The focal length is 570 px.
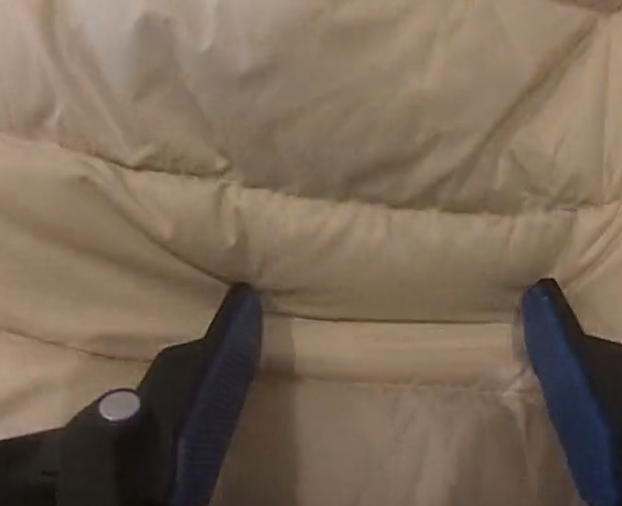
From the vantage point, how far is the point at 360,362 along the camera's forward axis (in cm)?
11.6

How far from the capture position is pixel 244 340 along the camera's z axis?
108mm

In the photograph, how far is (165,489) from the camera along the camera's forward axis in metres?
0.07

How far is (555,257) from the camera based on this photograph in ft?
0.36

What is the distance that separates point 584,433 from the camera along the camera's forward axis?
7.8 centimetres
